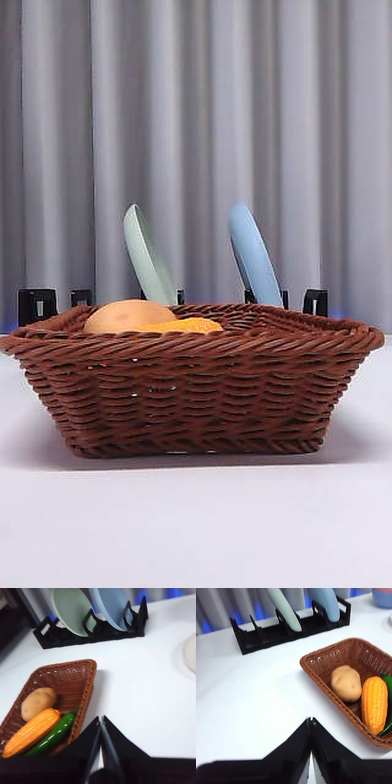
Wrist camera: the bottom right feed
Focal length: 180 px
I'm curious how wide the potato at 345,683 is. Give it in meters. 0.064
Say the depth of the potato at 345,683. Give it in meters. 0.380
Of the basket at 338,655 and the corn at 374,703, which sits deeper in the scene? basket
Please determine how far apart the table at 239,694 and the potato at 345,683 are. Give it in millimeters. 275
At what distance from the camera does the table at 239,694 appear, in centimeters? 47.7
